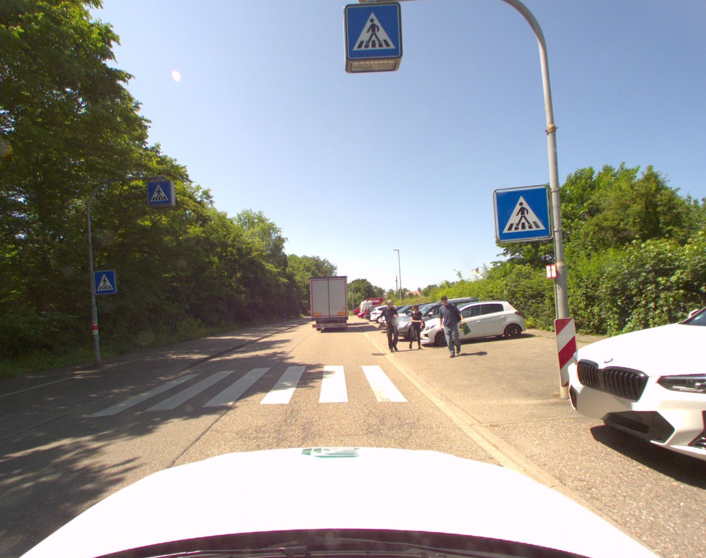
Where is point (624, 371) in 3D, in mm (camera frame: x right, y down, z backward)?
(2396, 829, -3315)

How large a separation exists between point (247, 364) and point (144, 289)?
12264mm

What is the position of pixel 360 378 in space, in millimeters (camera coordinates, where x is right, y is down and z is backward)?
(148, 2228, -7887)

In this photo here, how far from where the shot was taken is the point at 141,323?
17795 millimetres

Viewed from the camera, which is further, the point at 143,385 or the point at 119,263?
the point at 119,263

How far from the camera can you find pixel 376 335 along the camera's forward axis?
65.8 feet

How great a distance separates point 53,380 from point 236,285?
2863cm

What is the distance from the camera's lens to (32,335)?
10.3 meters

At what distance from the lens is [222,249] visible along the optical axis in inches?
1648

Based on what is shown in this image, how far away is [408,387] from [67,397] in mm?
7295

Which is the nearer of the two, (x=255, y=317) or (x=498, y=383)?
(x=498, y=383)

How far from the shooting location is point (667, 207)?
1514 centimetres

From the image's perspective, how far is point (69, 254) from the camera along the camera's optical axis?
12769 millimetres

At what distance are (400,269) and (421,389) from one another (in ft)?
127

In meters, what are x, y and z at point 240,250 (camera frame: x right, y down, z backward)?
(-12.79, -3.02, -39.41)

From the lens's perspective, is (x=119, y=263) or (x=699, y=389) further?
(x=119, y=263)

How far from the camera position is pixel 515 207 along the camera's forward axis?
5.77 meters

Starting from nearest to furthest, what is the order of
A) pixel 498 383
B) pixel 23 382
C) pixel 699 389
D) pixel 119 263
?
pixel 699 389 < pixel 498 383 < pixel 23 382 < pixel 119 263

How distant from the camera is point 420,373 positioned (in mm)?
8425

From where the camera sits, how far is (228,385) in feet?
24.2

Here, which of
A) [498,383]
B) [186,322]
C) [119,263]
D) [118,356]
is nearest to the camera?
[498,383]

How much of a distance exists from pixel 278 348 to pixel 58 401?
348 inches

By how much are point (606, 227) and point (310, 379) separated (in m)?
13.9
